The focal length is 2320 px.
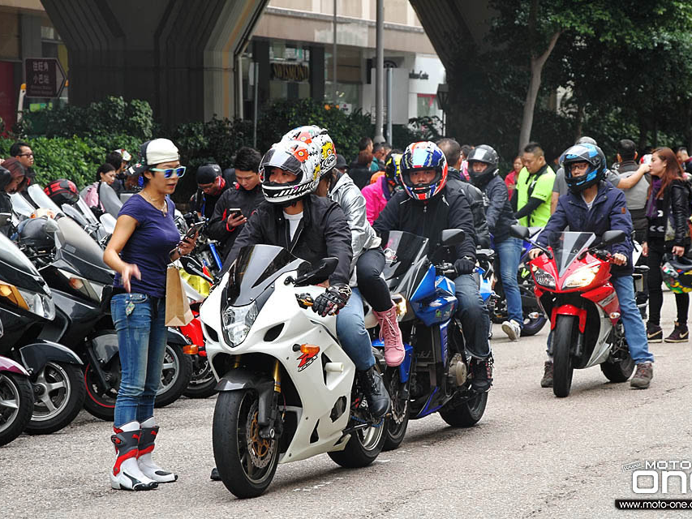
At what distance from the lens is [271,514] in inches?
434

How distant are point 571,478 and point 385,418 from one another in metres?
1.43

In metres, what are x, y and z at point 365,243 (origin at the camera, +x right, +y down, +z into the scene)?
(0.11, -0.09, 13.12)

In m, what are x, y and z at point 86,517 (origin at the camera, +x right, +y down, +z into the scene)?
(-1.26, 1.25, 11.25)

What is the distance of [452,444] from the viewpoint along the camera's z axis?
1457 centimetres

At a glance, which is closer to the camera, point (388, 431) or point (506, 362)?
point (388, 431)

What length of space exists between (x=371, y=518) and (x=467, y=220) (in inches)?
183

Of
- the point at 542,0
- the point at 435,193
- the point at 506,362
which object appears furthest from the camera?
the point at 542,0

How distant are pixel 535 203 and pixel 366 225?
1278cm

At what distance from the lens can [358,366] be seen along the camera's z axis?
40.5ft

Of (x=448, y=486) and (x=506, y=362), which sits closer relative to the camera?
(x=448, y=486)

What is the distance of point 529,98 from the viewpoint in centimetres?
5433

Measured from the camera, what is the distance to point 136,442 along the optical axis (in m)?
12.5

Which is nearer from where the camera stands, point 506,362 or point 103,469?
point 103,469

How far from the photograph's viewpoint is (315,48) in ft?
254

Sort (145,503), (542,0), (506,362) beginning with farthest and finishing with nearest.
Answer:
(542,0)
(506,362)
(145,503)

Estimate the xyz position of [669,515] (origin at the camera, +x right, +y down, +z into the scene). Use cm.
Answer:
(154, 122, 1102)

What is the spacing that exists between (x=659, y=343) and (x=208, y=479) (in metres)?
11.3

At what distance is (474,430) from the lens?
15.6 meters

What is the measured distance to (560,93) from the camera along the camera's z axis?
75.4 m

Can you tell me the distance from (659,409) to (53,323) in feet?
14.2

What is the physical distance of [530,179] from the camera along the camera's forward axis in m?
26.2

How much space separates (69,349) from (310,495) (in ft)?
14.9
